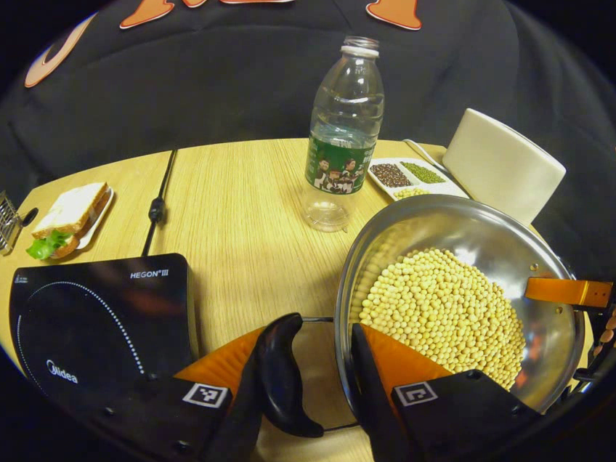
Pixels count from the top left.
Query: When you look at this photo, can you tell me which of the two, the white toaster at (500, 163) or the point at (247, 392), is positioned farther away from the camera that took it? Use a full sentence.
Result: Of the pair the white toaster at (500, 163) and the point at (247, 392), the one farther out is the white toaster at (500, 163).
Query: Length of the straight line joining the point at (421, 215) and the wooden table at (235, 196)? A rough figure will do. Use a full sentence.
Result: The point at (421, 215) and the wooden table at (235, 196) are 227 millimetres apart.
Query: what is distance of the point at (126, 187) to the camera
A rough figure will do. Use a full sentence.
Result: The distance between the lens and the point at (126, 187) is 289 millimetres.
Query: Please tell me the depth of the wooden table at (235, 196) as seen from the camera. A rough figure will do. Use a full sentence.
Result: The wooden table at (235, 196) lies at roughly 295 millimetres from the camera.
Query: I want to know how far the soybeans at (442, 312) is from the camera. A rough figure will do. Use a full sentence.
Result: Seen from the camera, the soybeans at (442, 312) lies at a depth of 157 millimetres.
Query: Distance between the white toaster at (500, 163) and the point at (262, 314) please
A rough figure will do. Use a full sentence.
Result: The estimated distance from the point at (262, 314) to the white toaster at (500, 163) is 423 millimetres.
